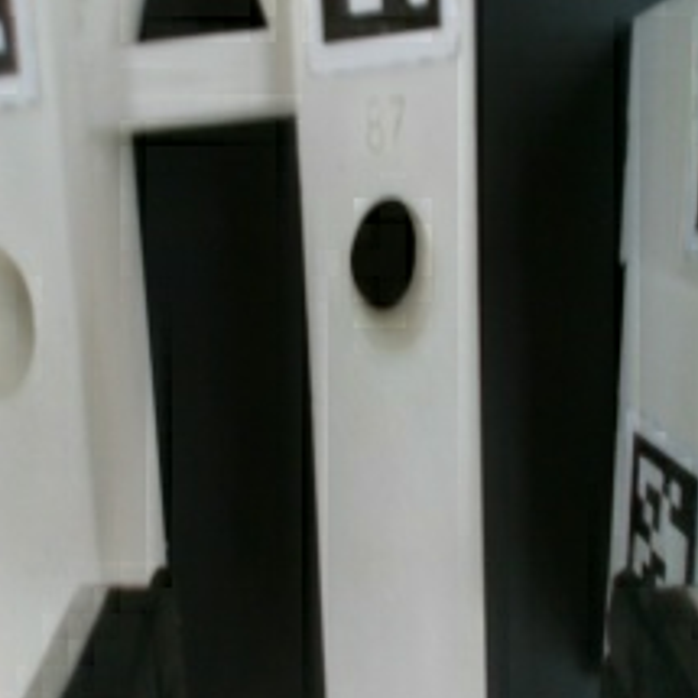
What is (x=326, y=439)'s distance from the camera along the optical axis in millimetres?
92

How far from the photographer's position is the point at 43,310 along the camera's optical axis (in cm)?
8.8

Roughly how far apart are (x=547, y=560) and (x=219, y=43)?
0.329ft

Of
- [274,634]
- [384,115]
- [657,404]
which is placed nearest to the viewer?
[384,115]

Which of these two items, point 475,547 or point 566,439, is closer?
point 475,547

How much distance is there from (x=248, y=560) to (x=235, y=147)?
5.6 cm

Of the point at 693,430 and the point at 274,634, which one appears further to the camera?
the point at 274,634

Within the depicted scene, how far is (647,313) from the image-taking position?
10.9 cm

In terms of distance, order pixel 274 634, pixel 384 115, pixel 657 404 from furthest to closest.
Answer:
pixel 274 634 → pixel 657 404 → pixel 384 115

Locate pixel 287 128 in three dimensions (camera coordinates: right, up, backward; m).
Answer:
(-0.014, 0.028, -0.116)

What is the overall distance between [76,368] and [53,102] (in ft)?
0.082

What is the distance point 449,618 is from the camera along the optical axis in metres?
0.095

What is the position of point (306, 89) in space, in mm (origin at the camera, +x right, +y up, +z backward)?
(-7, 25, -86)

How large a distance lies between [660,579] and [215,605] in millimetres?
101

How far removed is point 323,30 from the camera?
0.280 feet

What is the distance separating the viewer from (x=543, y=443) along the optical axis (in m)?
0.124

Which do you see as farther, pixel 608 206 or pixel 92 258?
pixel 608 206

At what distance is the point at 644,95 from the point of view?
10.8cm

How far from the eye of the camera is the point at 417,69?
86 mm

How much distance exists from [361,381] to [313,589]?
0.049m

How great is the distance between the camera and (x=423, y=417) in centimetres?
9.1

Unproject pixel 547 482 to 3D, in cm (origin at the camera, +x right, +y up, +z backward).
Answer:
(4.8, -1.8, -12.5)

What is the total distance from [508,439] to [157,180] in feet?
0.291
